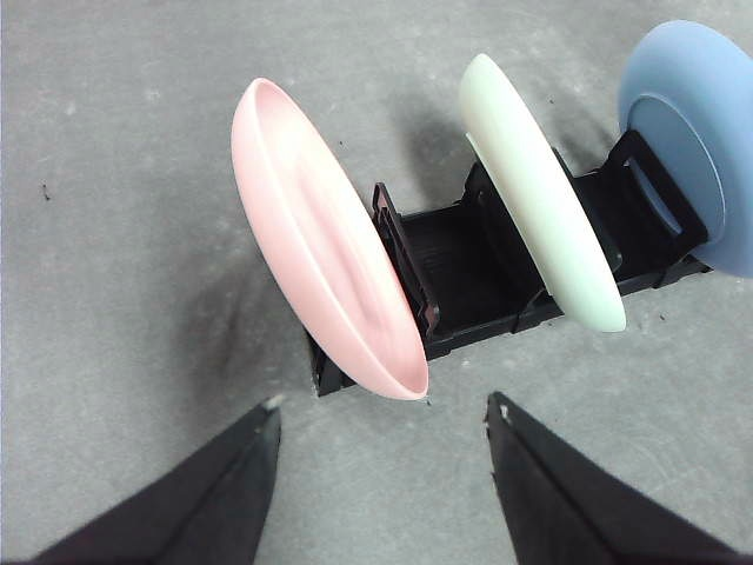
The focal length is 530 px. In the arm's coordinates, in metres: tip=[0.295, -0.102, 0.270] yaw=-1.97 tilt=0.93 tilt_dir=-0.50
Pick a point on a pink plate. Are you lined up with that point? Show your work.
Pink plate: at (338, 306)
Going straight down, the gripper lands at: (339, 544)
Offset right in the image ≈ -0.012 m
Offset up in the image ≈ 0.069 m
Image right, in the arm's axes = (cos(yaw), sin(yaw)) = (cos(-1.97), sin(-1.97)) = (-0.389, -0.921)
Image up, in the arm's axes = (-sin(yaw), cos(yaw)) = (0.921, -0.389)
Move = offset right × image right + offset up × image up = -0.012 × (-0.389, -0.921) + 0.069 × (0.921, -0.389) = (0.068, -0.016) m
Target = tip + move = (0.295, -0.102) + (0.068, -0.016) = (0.363, -0.118) m
Distance to move = √(0.068² + (-0.016)²) = 0.070 m
Lined up (within 0.02 m)? 0.070 ≥ 0.02, so no
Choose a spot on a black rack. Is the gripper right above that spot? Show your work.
Black rack: at (472, 283)
Going straight down, the gripper lands at: (339, 544)
Offset right in the image ≈ 0.097 m
Offset up in the image ≈ 0.185 m
Image right, in the arm's axes = (cos(yaw), sin(yaw)) = (cos(-1.97), sin(-1.97)) = (-0.389, -0.921)
Image up, in the arm's axes = (-sin(yaw), cos(yaw)) = (0.921, -0.389)
Move = offset right × image right + offset up × image up = 0.097 × (-0.389, -0.921) + 0.185 × (0.921, -0.389) = (0.133, -0.161) m
Target = tip + move = (0.295, -0.102) + (0.133, -0.161) = (0.428, -0.263) m
Distance to move = √(0.133² + (-0.161)²) = 0.209 m
Lined up (within 0.02 m)? 0.209 ≥ 0.02, so no
